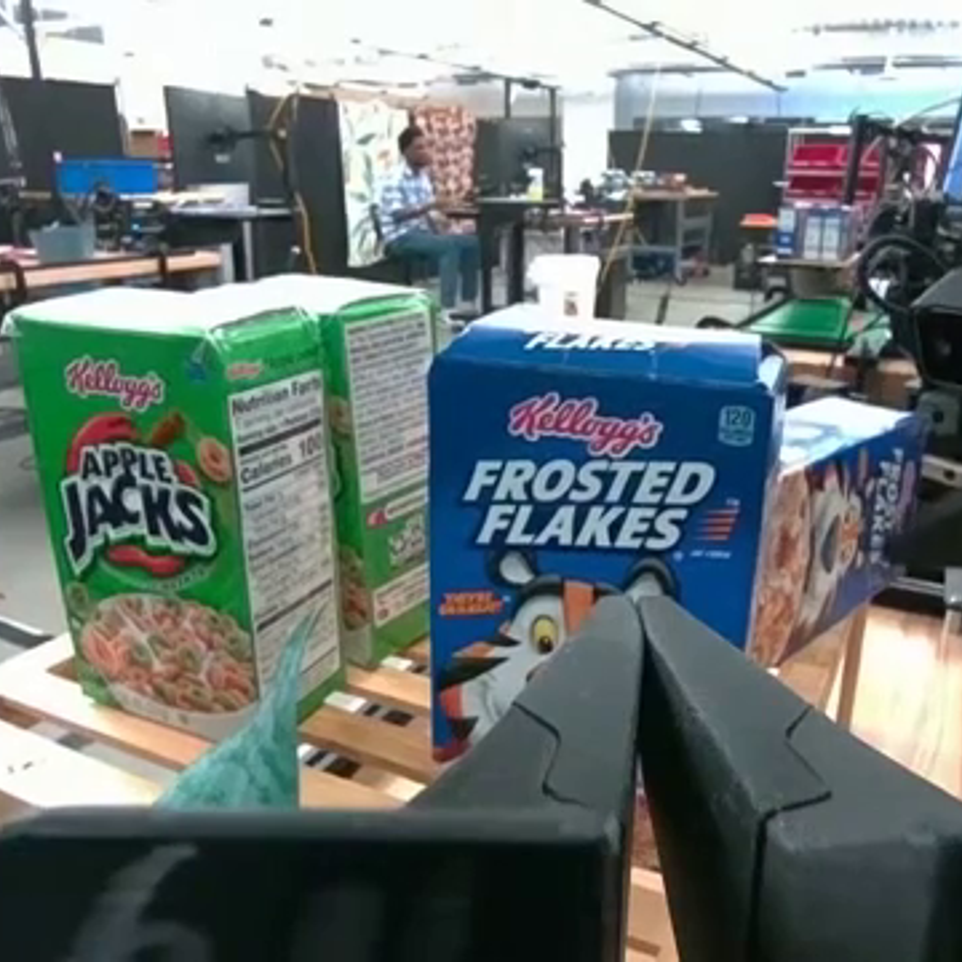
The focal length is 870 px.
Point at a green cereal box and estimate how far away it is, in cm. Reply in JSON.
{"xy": [169, 375], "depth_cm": 22.0}
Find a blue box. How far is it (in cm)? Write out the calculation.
Location: (602, 418)
Edge pixels: (430, 533), (758, 530)
Size in pixels = sqrt((758 - 430)**2 + (533 - 530)**2) = 328 px
True size ~ 7.3 cm
Distance from the camera = focal length * true size / size in pixels = 870 * 7.3 / 328 = 19.4 cm
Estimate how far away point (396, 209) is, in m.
5.230
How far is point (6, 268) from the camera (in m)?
3.034
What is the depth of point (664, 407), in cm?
17.7
